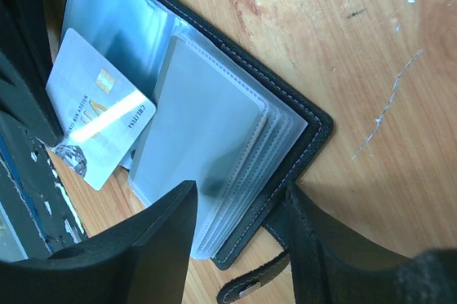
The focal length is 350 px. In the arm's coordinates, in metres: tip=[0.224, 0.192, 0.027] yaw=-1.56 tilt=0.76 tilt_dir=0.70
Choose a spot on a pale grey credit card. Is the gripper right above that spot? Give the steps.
Pale grey credit card: at (99, 116)
Where the gripper would land: (238, 189)
Offset right in the picture ≈ -0.082 m
Offset up in the picture ≈ 0.022 m
Picture right, in the arm's axes = (cos(yaw), sin(yaw)) = (cos(-1.56), sin(-1.56)) = (0.011, -1.000)
Picture up, in the arm's axes = (-sin(yaw), cos(yaw)) = (1.000, 0.011)
Move = offset right × picture right + offset up × picture up = -0.082 × (0.011, -1.000) + 0.022 × (1.000, 0.011) = (0.021, 0.082) m
Target = tip + move = (0.224, 0.192) + (0.021, 0.082) = (0.245, 0.274) m
Distance to move = √(0.021² + 0.082²) = 0.085 m
Lined up (within 0.02 m)? 0.085 ≥ 0.02, so no
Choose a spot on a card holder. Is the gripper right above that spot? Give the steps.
Card holder: at (213, 116)
Where the gripper would land: (238, 189)
Offset right in the picture ≈ -0.010 m
Offset up in the picture ≈ 0.030 m
Picture right, in the arm's axes = (cos(yaw), sin(yaw)) = (cos(-1.56), sin(-1.56)) = (0.011, -1.000)
Picture up, in the arm's axes = (-sin(yaw), cos(yaw)) = (1.000, 0.011)
Move = offset right × picture right + offset up × picture up = -0.010 × (0.011, -1.000) + 0.030 × (1.000, 0.011) = (0.030, 0.010) m
Target = tip + move = (0.224, 0.192) + (0.030, 0.010) = (0.254, 0.202) m
Distance to move = √(0.030² + 0.010²) = 0.032 m
Lined up (within 0.02 m)? 0.032 ≥ 0.02, so no
